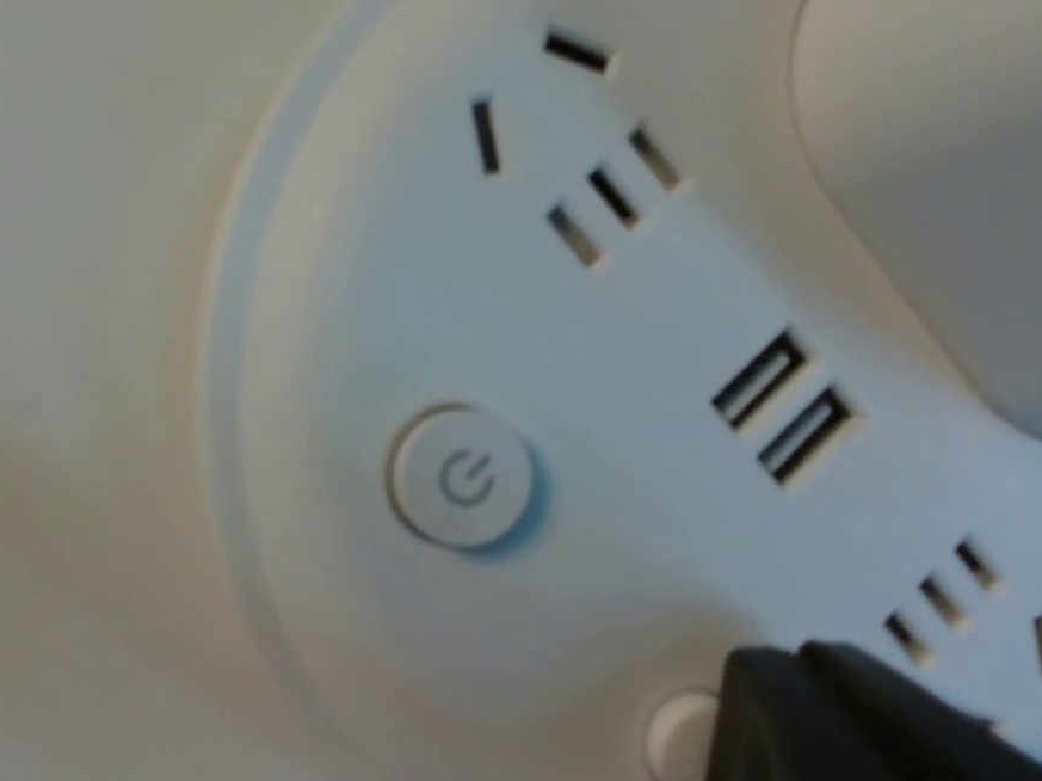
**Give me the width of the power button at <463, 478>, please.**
about 1.6 centimeters

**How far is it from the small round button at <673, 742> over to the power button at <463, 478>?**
about 3.8 centimeters

